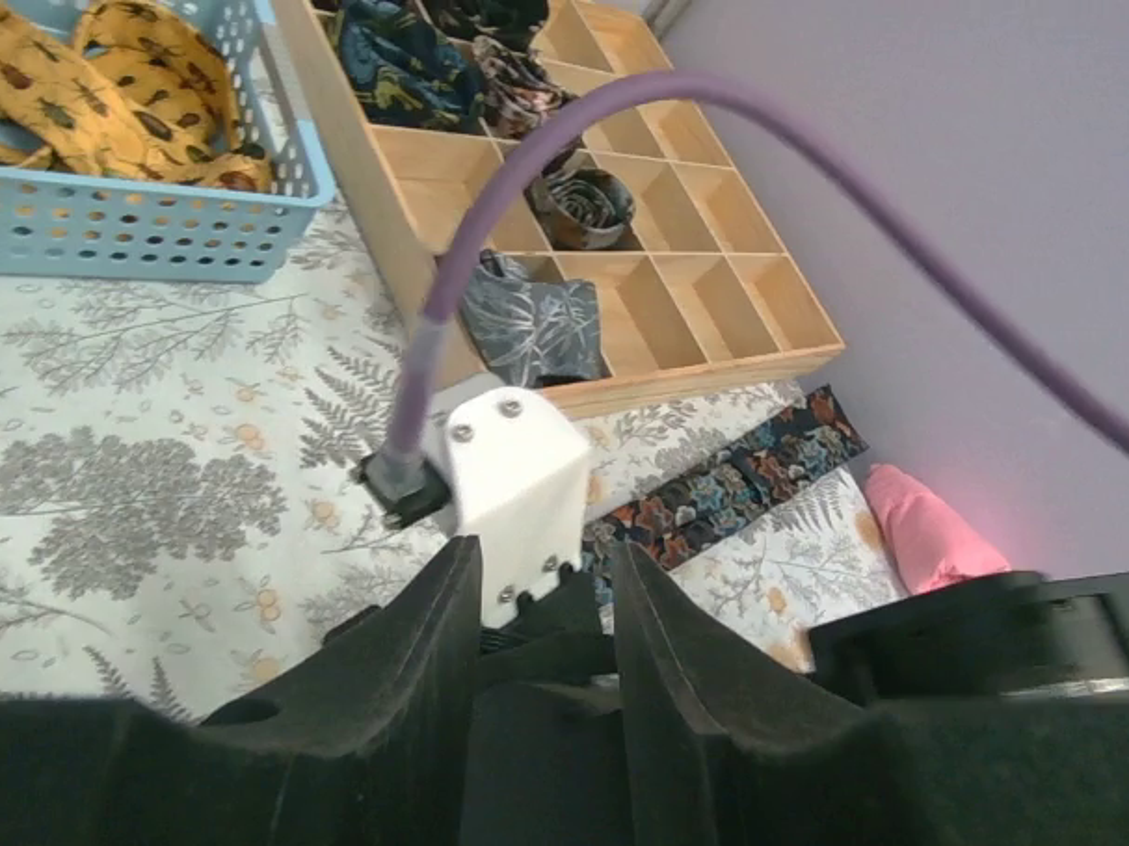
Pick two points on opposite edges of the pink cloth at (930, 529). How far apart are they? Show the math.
Actual size ≈ 7.1 cm
Edge pixels: (897, 566), (950, 508)
Size in the image = √((950 − 897)² + (566 − 508)²) = 79 px
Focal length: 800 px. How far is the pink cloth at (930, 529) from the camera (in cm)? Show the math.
Distance from the camera = focal length × actual size / size in the image = 800 × 7.1 / 79 = 71.9 cm
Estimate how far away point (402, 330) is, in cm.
54.0
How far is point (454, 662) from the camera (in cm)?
10.3
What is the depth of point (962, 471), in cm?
76.8
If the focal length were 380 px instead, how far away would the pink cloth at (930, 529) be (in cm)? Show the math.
Distance from the camera = focal length × actual size / size in the image = 380 × 7.1 / 79 = 34.2 cm
